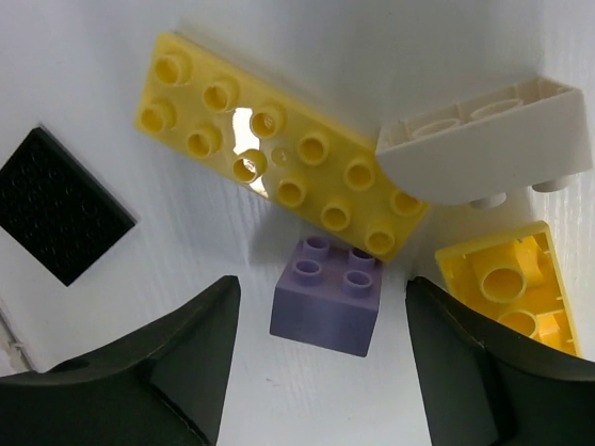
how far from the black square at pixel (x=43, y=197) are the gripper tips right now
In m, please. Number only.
0.110
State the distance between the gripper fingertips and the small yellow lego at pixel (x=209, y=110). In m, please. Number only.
0.069
